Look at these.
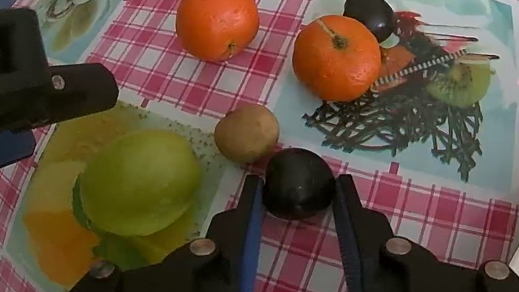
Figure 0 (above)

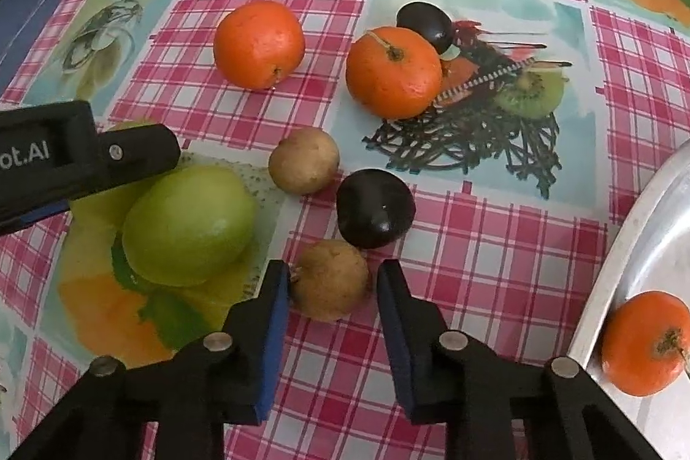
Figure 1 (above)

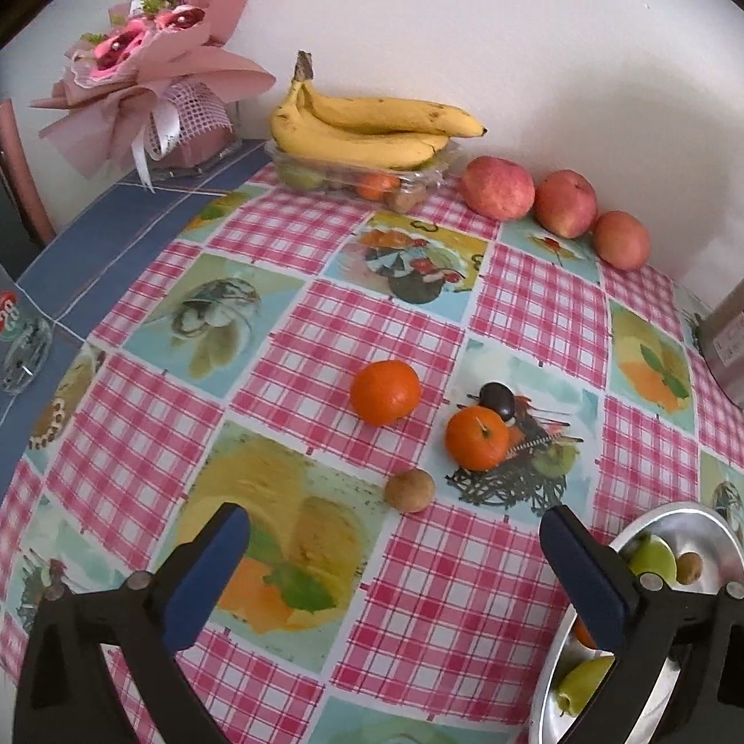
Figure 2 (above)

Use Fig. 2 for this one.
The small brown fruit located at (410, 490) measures three centimetres across.
